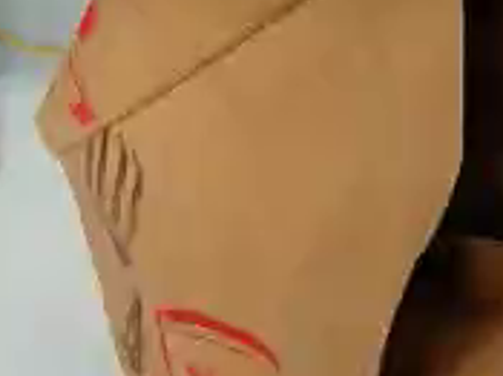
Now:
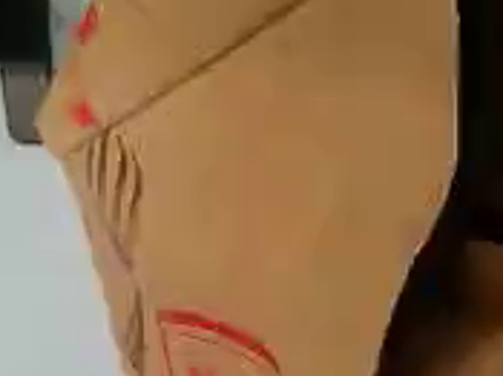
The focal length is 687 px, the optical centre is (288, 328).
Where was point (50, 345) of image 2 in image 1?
out of view
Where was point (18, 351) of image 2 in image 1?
out of view
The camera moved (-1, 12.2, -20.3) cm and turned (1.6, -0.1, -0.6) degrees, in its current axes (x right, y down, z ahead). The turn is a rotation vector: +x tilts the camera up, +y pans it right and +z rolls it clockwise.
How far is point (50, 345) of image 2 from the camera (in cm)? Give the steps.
In image 1: out of view, so can't triangulate
Depth by eye: about 108.3 cm
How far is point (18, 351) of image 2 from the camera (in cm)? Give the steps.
In image 1: out of view, so can't triangulate
Depth by eye: about 108.6 cm
